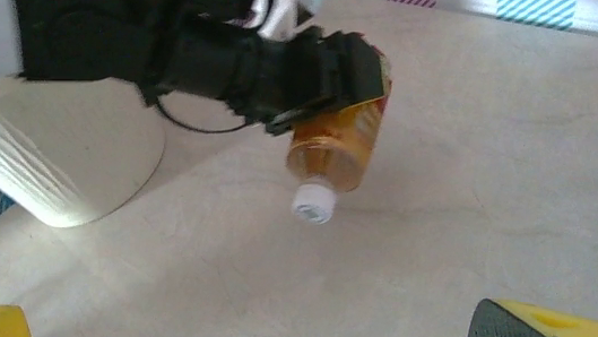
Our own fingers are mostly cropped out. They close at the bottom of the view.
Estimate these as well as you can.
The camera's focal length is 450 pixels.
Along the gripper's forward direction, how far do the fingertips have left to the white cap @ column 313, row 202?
Something like 23.3 centimeters.

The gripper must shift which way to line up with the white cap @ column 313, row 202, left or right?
Right, that's it.

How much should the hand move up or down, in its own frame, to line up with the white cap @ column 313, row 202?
Go 11.5 centimeters down.

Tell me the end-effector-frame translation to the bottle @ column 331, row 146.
The gripper should go 6.6 centimeters right, 7.0 centimeters down and 24.4 centimeters forward.

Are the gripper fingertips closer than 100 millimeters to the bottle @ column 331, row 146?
No

